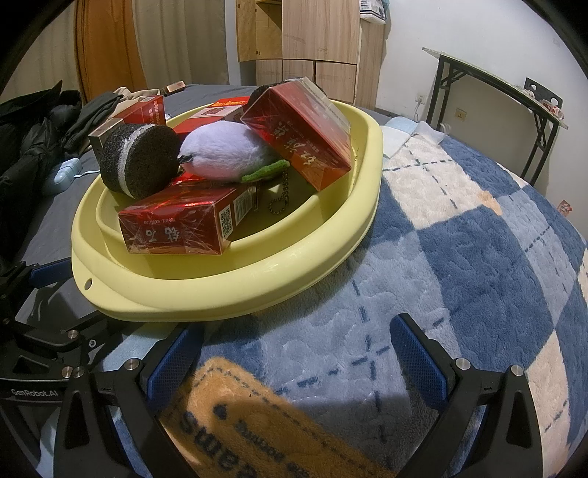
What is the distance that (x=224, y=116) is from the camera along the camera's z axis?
176mm

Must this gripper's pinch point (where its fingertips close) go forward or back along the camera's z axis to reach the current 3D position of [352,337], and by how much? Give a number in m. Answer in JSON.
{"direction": "back", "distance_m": 0.046}

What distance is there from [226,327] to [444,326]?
9.6 cm

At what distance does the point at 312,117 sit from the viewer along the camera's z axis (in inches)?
3.73

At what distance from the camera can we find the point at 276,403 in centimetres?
7.1

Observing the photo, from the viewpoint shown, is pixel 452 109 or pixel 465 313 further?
pixel 452 109

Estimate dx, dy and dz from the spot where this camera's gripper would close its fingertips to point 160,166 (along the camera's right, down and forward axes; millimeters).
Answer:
(-108, -104, 16)

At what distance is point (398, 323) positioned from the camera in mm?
80

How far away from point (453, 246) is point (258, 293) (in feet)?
0.339

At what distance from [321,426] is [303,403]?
0.012m

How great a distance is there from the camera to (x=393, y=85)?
4.620 ft

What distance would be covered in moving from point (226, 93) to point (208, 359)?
1.576ft

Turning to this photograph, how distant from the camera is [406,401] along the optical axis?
0.215 ft

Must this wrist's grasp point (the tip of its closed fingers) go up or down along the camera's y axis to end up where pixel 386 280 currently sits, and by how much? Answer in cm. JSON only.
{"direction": "up", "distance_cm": 2.4}

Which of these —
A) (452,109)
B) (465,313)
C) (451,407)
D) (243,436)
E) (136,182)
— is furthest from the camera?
(452,109)

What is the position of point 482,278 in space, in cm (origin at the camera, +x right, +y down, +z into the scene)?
(9.8, 1.4, 9.0)

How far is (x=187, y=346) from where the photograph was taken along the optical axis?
7.9cm

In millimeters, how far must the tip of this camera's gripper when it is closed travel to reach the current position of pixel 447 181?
141

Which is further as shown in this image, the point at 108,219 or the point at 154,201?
the point at 108,219

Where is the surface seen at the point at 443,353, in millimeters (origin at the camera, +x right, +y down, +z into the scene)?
(52, 36, 62)

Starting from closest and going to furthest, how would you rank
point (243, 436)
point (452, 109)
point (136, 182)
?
point (243, 436), point (136, 182), point (452, 109)

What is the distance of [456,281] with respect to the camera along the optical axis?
9.2cm

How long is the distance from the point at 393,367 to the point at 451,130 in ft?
6.653

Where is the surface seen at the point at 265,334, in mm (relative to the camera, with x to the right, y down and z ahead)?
(-13, 33, 88)

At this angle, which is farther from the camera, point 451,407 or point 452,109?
point 452,109

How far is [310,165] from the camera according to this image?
104 mm
